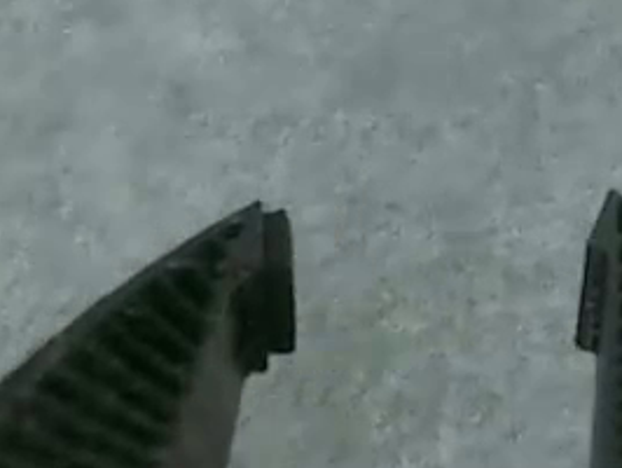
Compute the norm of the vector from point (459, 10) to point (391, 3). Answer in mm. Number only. 21
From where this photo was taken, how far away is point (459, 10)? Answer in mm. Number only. 298
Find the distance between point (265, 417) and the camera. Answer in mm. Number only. 284
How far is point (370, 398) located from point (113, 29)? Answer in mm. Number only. 119
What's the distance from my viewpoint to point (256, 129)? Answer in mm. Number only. 282
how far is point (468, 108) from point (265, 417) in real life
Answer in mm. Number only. 101
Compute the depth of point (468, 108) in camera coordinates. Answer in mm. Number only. 299
